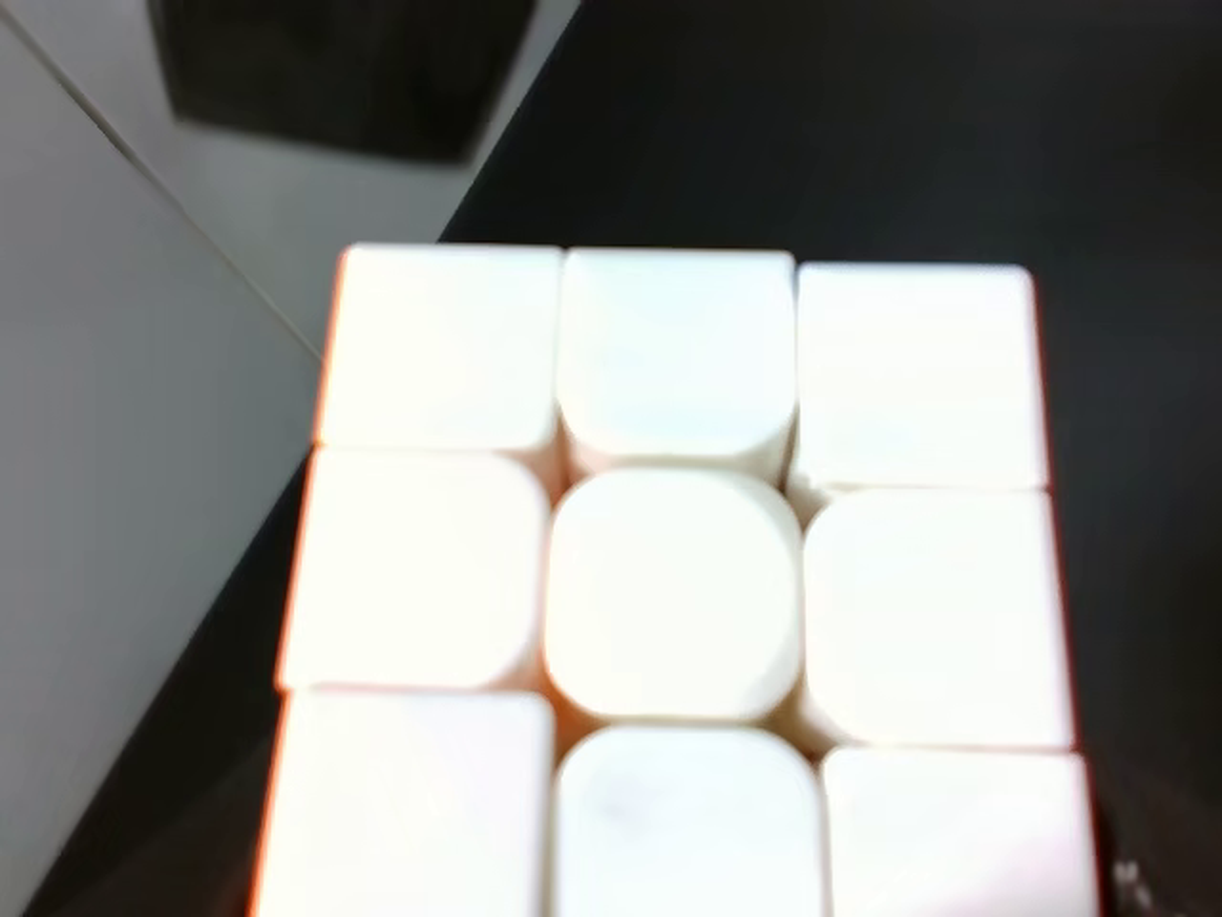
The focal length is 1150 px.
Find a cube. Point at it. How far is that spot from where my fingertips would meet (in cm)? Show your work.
Where the fingertips would meet: pixel (653, 747), depth ≈ 12.4 cm
Cube: pixel (676, 371), depth ≈ 9.0 cm
Forward = object depth − fingertip depth = 9.0 − 12.4 = -3.4 cm
Right of the fingertips ≈ 0.1 cm
Down from the fingertips ≈ -3.7 cm
Straight-line distance = √(forward² + right² + down²) = √((-3.4)² + 0.1² + (-3.7)²) = 5.0 cm
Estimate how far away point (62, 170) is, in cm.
49.9
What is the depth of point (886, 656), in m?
0.080
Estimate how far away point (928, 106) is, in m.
0.550
